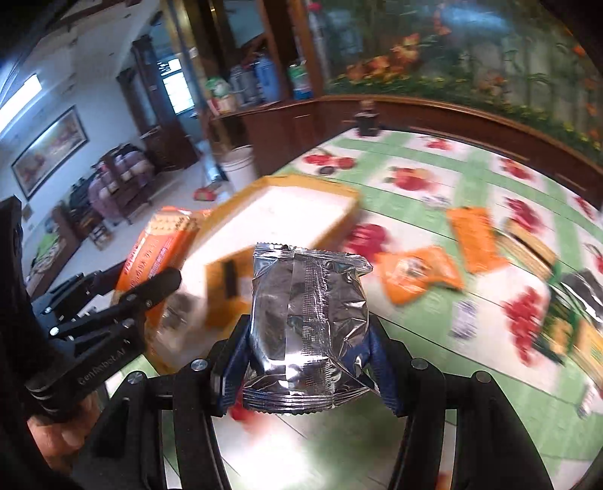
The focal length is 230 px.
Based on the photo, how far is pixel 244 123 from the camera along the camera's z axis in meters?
1.442

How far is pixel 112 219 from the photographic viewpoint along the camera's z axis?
7.715 feet

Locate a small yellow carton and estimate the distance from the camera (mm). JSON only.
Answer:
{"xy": [225, 274], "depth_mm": 249}

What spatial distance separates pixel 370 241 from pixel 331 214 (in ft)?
0.231

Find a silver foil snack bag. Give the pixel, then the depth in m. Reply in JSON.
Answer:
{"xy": [307, 323], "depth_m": 0.100}

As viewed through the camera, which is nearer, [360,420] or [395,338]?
[360,420]

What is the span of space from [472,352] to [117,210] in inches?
136.82

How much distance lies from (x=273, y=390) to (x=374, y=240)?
0.219 metres

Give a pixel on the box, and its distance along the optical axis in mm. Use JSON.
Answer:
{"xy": [286, 203], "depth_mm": 348}

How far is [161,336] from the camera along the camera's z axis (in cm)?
21.1

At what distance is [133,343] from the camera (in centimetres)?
8.6

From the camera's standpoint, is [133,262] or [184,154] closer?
[133,262]

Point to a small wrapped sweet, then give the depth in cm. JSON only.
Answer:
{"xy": [465, 320], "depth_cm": 17.5}

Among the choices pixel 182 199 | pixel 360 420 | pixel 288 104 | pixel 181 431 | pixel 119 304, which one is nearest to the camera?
pixel 181 431

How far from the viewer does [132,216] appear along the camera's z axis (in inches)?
97.71

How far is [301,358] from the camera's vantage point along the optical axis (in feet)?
0.295

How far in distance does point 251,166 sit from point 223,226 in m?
1.631

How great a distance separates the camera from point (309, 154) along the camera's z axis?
1.504 feet

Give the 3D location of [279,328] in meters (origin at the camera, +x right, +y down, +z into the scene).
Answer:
(-0.012, 0.030, 0.098)

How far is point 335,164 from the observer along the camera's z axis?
422 mm

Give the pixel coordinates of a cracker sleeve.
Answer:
[528,241]

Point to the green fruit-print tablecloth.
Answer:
(516, 391)

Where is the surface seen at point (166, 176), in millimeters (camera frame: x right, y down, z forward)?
(-2409, -1410, 3229)
